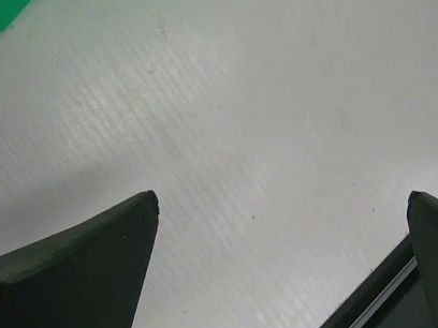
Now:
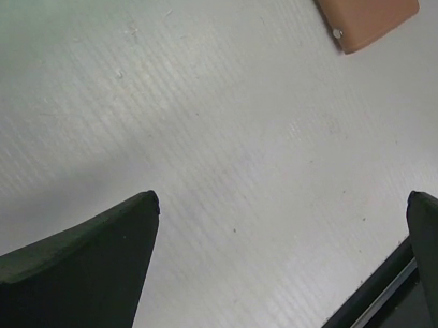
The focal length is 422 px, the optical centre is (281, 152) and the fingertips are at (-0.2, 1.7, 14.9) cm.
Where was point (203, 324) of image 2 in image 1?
[223, 305]
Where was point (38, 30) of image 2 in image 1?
[79, 28]
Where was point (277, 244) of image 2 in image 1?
[293, 232]
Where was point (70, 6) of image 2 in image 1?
[107, 7]
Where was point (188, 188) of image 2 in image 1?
[211, 176]
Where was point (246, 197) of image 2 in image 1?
[264, 186]
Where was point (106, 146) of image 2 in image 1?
[138, 135]
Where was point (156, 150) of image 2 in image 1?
[182, 140]
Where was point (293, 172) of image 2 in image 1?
[308, 164]
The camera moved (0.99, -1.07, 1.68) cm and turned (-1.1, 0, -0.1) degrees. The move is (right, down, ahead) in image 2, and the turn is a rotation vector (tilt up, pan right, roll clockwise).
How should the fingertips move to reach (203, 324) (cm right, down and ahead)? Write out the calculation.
Match in image 1: (223, 305)
Lens distortion: small
With the camera's turn undone = (223, 305) rotated by (1.1, 0, 0.1) degrees = (223, 296)
Disparity in y = 296 - 324 = -28 px
Pixels from centre = 296 - 152 = 144 px
Depth = (focal length * move down - pixels from centre * move ahead) / disparity = (422 * (-1.07) - 144 * 1.68) / (-28) = (-451.54 - 241.92) / (-28) = -693.46 / (-28) = 24.8 cm
Right of the camera = (x - centre x) * depth / focal length = (203 - 281) * 24.8 / 422 = -4.6 cm
Down from the camera = (y - centre y) * depth / focal length = (324 - 152) * 24.8 / 422 = 10.1 cm
From the fingertips = (right, down, depth) - fingertips = (-4.6, 10.1, 24.8) - (-0.2, 1.7, 14.9) = (-4.4, 8.4, 9.9) cm
Would closing now pinch that exact spot? no
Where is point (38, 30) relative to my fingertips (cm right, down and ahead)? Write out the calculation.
Match in image 1: (79, 28)
Lens distortion: small
With the camera's turn undone = (79, 28) rotated by (1.1, 0, 0.1) degrees = (78, 19)
Disparity in x = 78 - 38 = 40 px
Pixels from centre = 78 - 281 = -203 px
Depth = (focal length * move right - pixels from centre * move ahead) / disparity = (422 * 0.99 - (-203) * 1.68) / 40 = (417.78 - (-341.04)) / 40 = 758.82 / 40 = 19.0 cm
Right of the camera = (x - centre x) * depth / focal length = (38 - 281) * 19.0 / 422 = -10.9 cm
Down from the camera = (y - centre y) * depth / focal length = (30 - 152) * 19.0 / 422 = -5.5 cm
From the fingertips = (right, down, depth) - fingertips = (-10.9, -5.5, 19.0) - (-0.2, 1.7, 14.9) = (-10.7, -7.2, 4.1) cm
Would closing now pinch that exact spot? no
